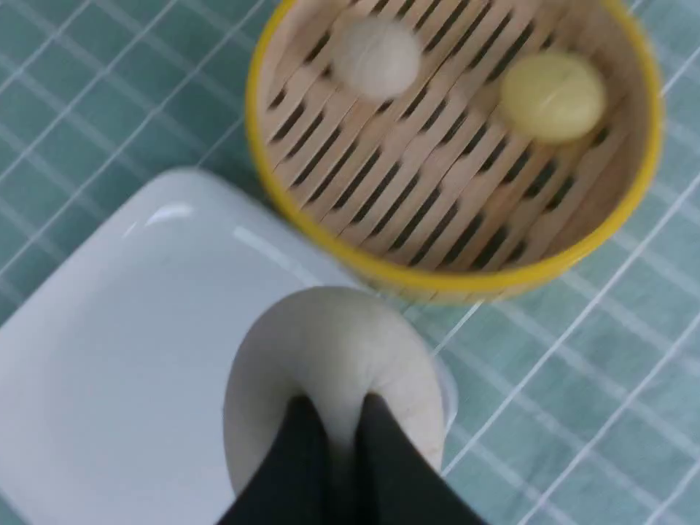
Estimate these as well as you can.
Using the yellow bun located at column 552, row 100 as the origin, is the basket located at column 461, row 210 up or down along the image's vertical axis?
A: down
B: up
A
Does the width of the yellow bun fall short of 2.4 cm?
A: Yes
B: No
B
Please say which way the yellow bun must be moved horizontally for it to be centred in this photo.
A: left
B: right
A
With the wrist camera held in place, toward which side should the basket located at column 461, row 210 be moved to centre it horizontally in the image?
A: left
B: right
A
